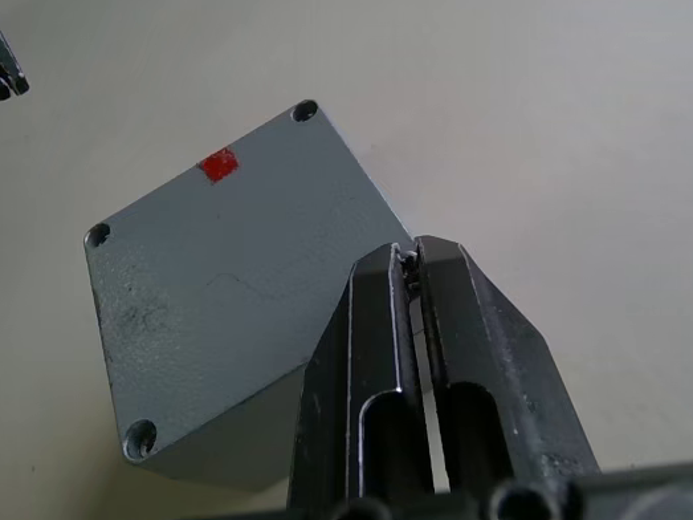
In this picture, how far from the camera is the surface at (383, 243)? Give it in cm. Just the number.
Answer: 10.9
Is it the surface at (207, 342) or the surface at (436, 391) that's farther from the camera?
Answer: surface at (207, 342)
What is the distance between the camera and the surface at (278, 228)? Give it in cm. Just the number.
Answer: 12.1
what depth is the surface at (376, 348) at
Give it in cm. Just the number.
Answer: 7.1
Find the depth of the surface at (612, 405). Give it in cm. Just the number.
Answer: 13.1
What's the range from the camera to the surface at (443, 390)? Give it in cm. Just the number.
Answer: 6.4
